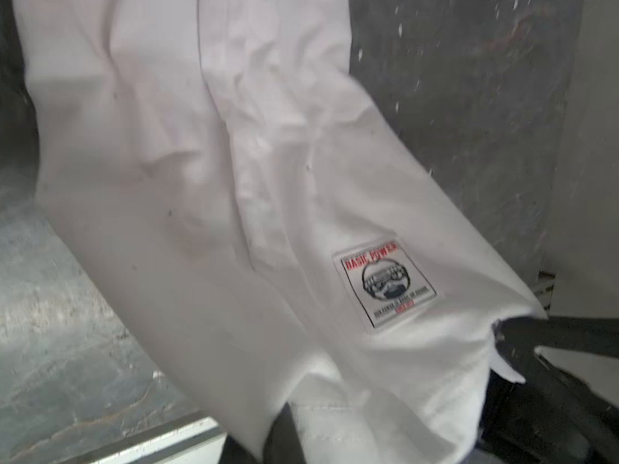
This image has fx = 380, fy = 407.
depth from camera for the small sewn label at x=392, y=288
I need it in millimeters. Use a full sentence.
In camera coordinates, the small sewn label at x=392, y=288 has a depth of 168 millimetres.

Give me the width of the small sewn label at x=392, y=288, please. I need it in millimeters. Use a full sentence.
The small sewn label at x=392, y=288 is approximately 31 millimetres in width.

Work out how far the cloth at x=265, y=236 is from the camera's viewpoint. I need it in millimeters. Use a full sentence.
Judging by eye, the cloth at x=265, y=236 is 186 millimetres from the camera.

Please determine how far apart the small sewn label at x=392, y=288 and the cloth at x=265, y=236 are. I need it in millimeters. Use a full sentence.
The cloth at x=265, y=236 lies at a distance from the small sewn label at x=392, y=288 of about 63 millimetres.

